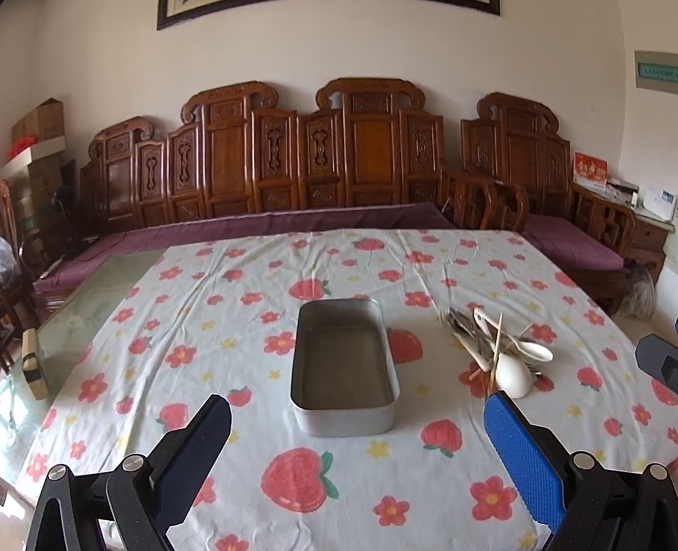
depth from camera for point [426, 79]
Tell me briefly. Depth: 51.4 inches.
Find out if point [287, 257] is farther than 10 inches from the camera Yep.
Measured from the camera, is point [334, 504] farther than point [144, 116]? Nope.
